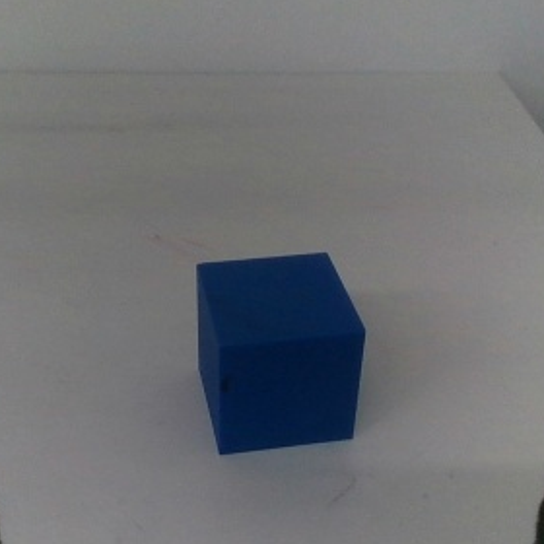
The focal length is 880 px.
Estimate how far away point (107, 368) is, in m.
0.354
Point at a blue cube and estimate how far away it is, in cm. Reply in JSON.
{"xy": [282, 333], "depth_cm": 28.8}
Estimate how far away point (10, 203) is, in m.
0.469
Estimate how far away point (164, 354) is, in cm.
36.1
